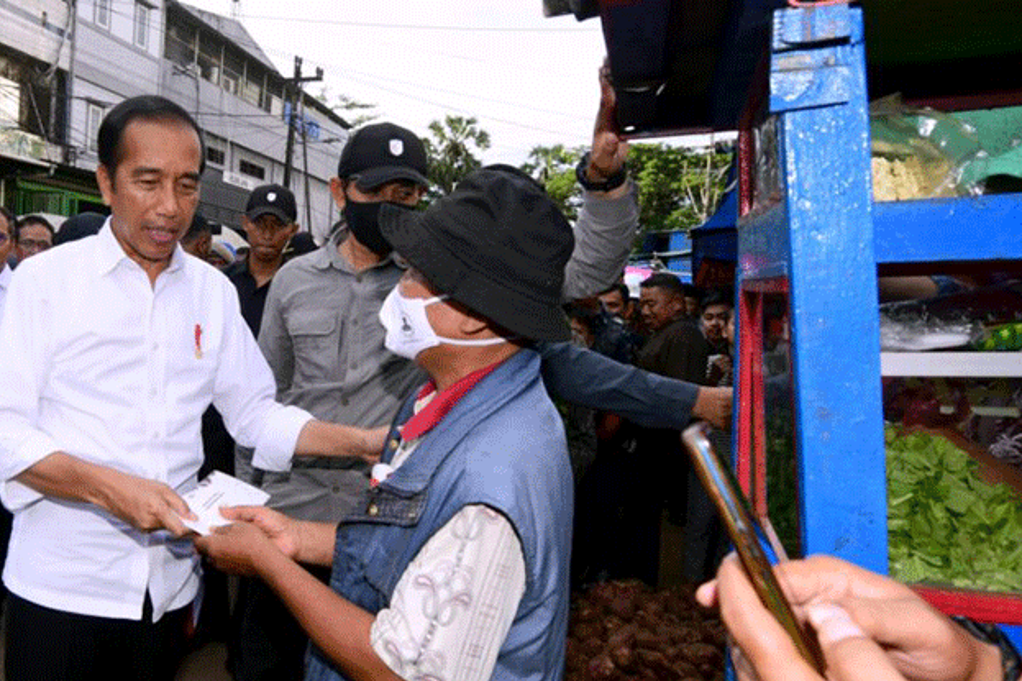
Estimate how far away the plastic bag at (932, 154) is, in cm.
138.9
